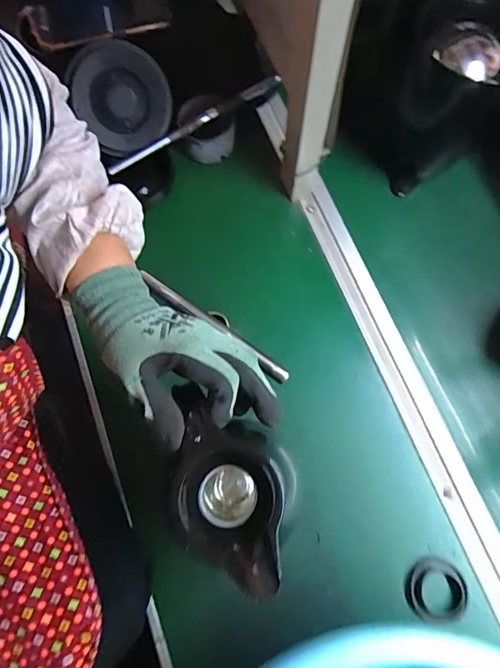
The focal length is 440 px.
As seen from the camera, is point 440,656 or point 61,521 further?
point 61,521

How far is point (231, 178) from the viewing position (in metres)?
0.591

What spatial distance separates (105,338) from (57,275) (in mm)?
69

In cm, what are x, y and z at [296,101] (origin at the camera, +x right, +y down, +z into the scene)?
(5.9, -29.0, 54.6)

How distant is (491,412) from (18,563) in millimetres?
527

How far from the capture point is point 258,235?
56.9cm

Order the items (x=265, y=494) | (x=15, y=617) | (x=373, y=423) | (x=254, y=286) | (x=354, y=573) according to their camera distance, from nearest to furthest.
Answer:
1. (x=265, y=494)
2. (x=15, y=617)
3. (x=354, y=573)
4. (x=373, y=423)
5. (x=254, y=286)

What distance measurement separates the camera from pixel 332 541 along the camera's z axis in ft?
1.526

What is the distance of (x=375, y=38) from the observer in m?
0.515

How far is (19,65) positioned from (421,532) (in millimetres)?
554

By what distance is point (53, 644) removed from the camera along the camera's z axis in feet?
1.141

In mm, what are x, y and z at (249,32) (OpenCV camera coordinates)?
(-1, -401, 581)

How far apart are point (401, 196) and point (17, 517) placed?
0.568m

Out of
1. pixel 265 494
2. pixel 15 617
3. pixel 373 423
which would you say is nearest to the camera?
pixel 265 494

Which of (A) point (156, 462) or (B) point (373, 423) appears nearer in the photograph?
(B) point (373, 423)

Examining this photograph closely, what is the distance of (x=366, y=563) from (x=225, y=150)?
52.0 cm

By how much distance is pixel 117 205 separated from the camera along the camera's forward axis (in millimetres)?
363

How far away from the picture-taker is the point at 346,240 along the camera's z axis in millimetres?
570

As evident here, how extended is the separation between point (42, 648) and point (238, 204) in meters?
0.503

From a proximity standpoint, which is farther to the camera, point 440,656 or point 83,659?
point 83,659

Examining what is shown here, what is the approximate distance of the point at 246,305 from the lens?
21.68 inches

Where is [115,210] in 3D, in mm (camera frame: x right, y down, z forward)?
(-112, -102, 363)

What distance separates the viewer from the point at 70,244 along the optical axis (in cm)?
34.4
